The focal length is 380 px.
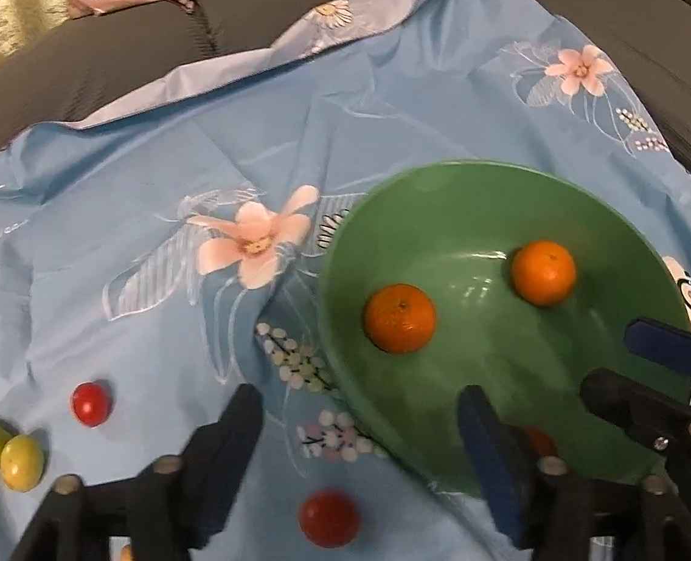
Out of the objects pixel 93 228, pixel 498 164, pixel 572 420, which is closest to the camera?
pixel 572 420

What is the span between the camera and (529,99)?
0.462 metres

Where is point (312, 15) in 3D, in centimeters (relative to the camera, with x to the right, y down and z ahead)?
(-5.0, -37.2, 42.5)

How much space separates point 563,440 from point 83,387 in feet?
1.006

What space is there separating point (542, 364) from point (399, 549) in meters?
0.147

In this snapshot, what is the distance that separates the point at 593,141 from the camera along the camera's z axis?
1.298 feet

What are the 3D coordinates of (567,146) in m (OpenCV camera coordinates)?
(0.278, -0.174, 0.391)

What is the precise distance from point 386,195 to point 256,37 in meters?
0.415

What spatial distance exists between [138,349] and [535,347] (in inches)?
10.69

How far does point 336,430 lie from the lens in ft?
0.560

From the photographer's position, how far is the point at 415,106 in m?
0.426

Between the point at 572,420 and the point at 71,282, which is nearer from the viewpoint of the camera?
the point at 572,420

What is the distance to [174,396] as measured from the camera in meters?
0.214

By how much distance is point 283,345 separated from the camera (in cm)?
20.0

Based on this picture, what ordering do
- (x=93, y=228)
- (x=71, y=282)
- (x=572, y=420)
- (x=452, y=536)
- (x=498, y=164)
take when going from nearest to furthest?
1. (x=452, y=536)
2. (x=572, y=420)
3. (x=498, y=164)
4. (x=71, y=282)
5. (x=93, y=228)

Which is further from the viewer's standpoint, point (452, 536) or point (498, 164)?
point (498, 164)

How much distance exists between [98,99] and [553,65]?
667 millimetres

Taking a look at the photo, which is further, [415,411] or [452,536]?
[415,411]

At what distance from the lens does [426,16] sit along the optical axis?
48.0cm

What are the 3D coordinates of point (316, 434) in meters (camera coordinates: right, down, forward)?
(-0.015, 0.077, 0.175)

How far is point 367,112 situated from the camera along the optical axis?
15.87 inches

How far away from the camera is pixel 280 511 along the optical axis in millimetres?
173

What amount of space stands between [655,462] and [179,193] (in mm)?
407
